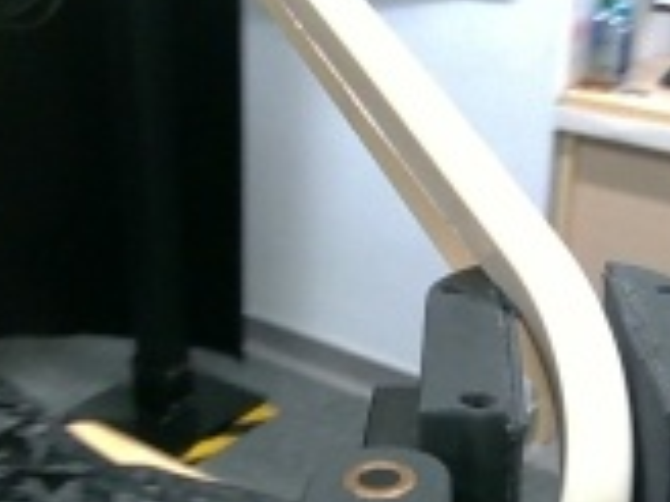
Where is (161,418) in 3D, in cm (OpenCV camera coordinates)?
(-34.1, 34.0, 185.6)

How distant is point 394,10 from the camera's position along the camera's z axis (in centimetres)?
169.3

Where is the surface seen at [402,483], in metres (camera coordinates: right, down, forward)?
(0.005, 0.018, 0.069)

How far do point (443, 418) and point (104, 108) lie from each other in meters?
1.828

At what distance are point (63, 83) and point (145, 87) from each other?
178mm

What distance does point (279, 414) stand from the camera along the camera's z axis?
1.928m

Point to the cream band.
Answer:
(573, 406)

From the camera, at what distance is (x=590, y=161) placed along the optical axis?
1.538 meters

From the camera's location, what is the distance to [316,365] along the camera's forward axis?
6.836ft

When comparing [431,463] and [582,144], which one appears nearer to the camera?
[431,463]

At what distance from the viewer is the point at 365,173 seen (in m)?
1.857

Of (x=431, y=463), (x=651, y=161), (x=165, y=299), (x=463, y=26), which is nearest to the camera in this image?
(x=431, y=463)

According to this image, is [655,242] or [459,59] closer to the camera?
[655,242]

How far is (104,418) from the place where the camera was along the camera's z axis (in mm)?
1844

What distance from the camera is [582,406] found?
0.082 m

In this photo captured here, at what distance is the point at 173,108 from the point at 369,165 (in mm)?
398

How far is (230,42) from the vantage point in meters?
1.605

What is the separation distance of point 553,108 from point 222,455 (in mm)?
924
